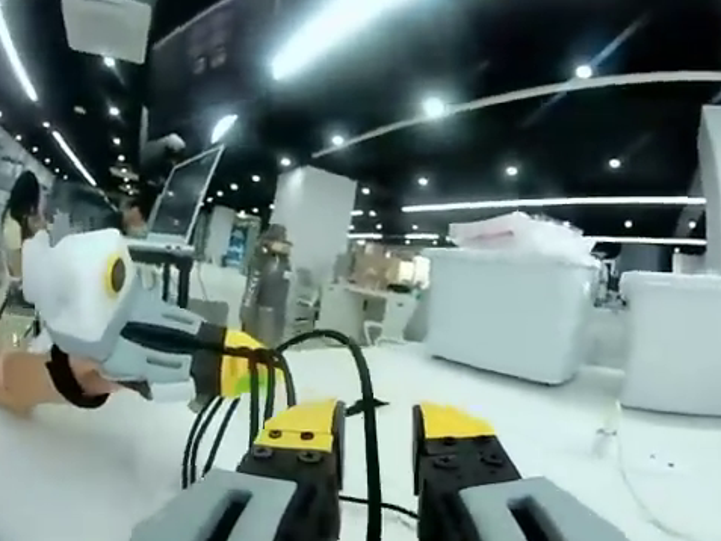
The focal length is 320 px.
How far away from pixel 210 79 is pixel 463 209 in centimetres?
485.5

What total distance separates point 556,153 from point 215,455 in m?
4.442

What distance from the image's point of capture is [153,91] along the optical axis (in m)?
0.789

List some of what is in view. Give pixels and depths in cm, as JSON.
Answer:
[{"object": "monitor", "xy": [185, 197], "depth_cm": 71.4}]

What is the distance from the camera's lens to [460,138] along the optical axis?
3.794 metres

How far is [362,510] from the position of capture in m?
0.204

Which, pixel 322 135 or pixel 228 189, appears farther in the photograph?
pixel 228 189

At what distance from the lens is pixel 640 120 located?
2.125 m

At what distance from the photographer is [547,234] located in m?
0.599

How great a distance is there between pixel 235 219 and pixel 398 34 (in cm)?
422.4

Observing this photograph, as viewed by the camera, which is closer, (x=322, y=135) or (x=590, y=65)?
(x=590, y=65)

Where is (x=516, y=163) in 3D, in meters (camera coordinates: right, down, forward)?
(2.193, -1.498, 3.957)

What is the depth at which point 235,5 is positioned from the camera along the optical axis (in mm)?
562

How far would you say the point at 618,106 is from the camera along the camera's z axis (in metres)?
2.125

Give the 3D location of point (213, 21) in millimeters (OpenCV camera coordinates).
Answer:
(-422, -661, 604)

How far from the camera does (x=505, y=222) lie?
25.61 inches

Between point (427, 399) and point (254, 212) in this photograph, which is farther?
point (254, 212)

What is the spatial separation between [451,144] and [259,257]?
13.574ft
